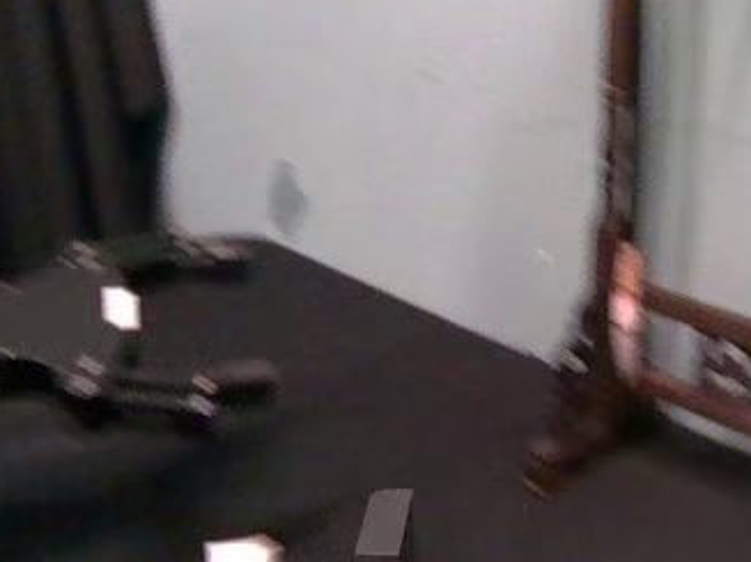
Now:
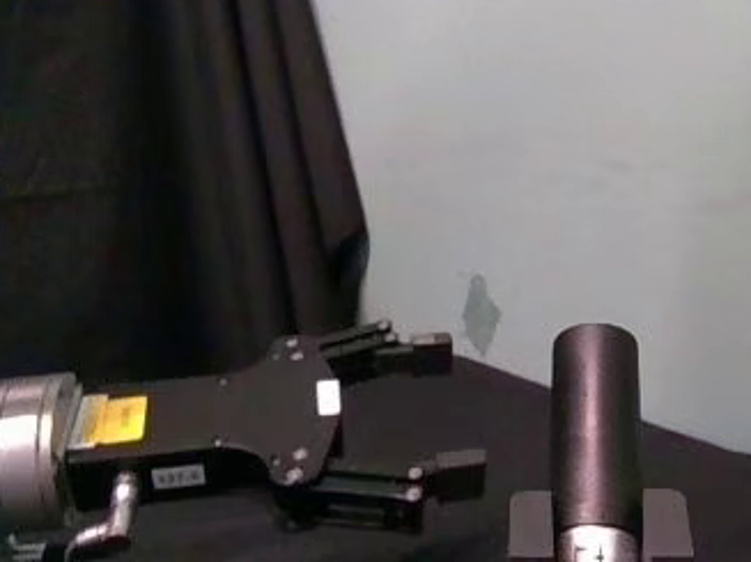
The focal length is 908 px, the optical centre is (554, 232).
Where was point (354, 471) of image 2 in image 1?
[146, 381]
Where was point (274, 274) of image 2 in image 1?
[68, 141]
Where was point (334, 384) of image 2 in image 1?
[129, 295]
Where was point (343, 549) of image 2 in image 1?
[134, 435]
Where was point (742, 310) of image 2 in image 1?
[534, 225]
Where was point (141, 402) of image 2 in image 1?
out of view
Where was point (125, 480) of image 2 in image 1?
out of view
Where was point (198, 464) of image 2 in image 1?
out of view
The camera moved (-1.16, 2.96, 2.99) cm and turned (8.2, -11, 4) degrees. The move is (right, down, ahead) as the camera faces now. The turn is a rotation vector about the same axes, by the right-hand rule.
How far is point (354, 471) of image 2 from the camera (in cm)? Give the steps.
In image 1: (146, 381)
Lens distortion: small
Without the rotation = (146, 381) rotated by (-8.2, 11, -4) degrees = (346, 527)
Shift in y = 527 - 471 = 56 px
Pixels from centre = 527 - 232 = 295 px
Depth = (focal length * move down - pixels from centre * move ahead) / shift = (908 * 2.96 - 295 * 2.99) / 56 = (2687.68 - 882.05) / 56 = 1805.63 / 56 = 32.2 cm
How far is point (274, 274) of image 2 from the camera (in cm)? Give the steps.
In image 1: (68, 141)
Lens distortion: small
Without the rotation = (68, 141) rotated by (-8.2, 11, -4) degrees = (274, 299)
Shift in y = 299 - 274 = 25 px
Pixels from centre = 299 - 232 = 67 px
Depth = (focal length * move down - pixels from centre * move ahead) / shift = (908 * 2.96 - 67 * 2.99) / 25 = (2687.68 - 200.33) / 25 = 2487.35 / 25 = 99.5 cm
